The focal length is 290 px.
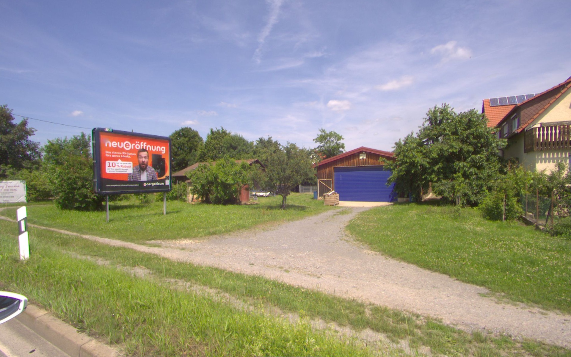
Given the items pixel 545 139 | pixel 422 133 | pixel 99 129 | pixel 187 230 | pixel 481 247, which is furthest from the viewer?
pixel 422 133

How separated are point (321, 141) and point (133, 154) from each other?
48.2m

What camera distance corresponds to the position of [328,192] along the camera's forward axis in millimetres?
29053

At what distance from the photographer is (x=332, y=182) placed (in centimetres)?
2889

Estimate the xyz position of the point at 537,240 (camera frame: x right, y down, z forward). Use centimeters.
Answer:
(746, 161, 866)

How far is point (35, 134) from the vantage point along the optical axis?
2962cm

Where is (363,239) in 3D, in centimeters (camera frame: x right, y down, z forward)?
(256, 176, 968)

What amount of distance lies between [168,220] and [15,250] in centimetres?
766

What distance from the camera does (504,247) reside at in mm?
7640

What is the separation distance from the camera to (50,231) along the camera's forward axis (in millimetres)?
10767

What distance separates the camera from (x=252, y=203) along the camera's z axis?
75.2ft

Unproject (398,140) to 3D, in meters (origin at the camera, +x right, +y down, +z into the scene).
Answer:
(8.39, -3.08, 21.63)

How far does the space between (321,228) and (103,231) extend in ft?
28.2

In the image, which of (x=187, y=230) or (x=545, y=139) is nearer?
(x=187, y=230)

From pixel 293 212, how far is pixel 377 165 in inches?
466

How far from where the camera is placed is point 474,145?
19139 mm

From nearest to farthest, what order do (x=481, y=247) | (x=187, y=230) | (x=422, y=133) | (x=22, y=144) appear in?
(x=481, y=247) < (x=187, y=230) < (x=422, y=133) < (x=22, y=144)

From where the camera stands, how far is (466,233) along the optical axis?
31.6ft

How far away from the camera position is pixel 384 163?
21800 mm

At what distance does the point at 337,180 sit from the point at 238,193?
441 inches

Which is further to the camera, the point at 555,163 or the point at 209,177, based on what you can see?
the point at 209,177

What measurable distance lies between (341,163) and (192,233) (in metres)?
20.0

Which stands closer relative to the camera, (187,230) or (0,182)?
(187,230)
